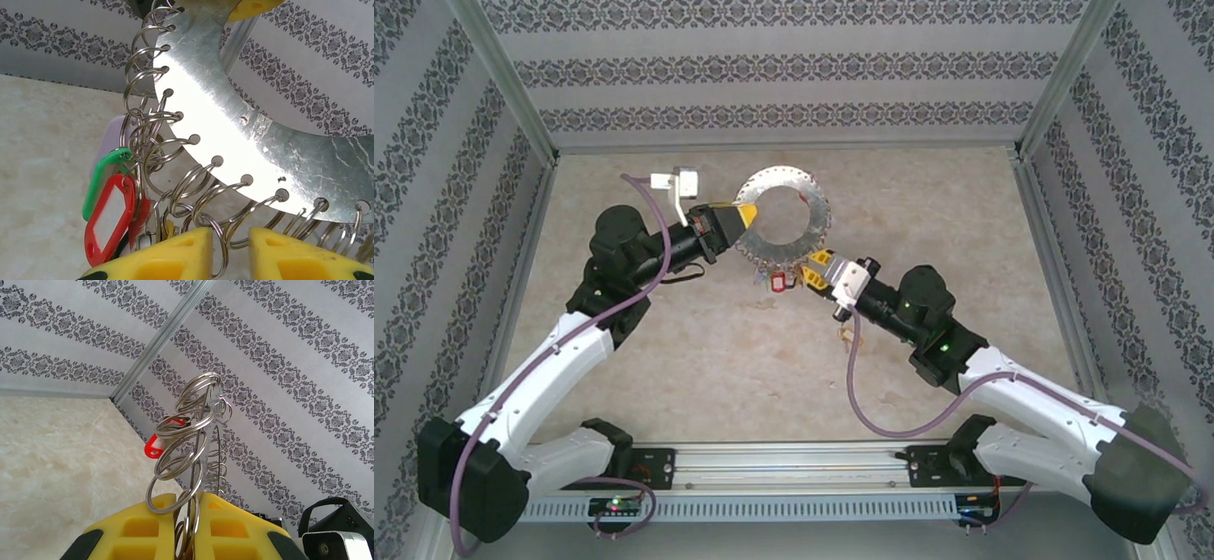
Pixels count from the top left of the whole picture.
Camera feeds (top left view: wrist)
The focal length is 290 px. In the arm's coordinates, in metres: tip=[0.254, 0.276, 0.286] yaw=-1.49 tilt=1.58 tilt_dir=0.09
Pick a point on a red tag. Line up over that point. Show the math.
Red tag: at (109, 221)
Where the gripper would land: (232, 241)
Error right in the picture ≈ -0.039 m
Error up in the picture ≈ 0.025 m
Picture right, in the arm's axes = (cos(yaw), sin(yaw)) = (cos(-1.49), sin(-1.49)) = (0.081, -0.997)
Picture up, in the arm's axes = (-sin(yaw), cos(yaw)) = (0.997, 0.081)
Move = error right * picture right + error up * picture up = -0.039 * (0.081, -0.997) + 0.025 * (0.997, 0.081) = (0.022, 0.041) m
New position = tip + move = (0.254, 0.276) + (0.022, 0.041) = (0.276, 0.317) m
Length of the move = sqrt(0.022^2 + 0.041^2) = 0.047 m
Lined up to begin with (within 0.02 m)? 0.047 >= 0.02, so no
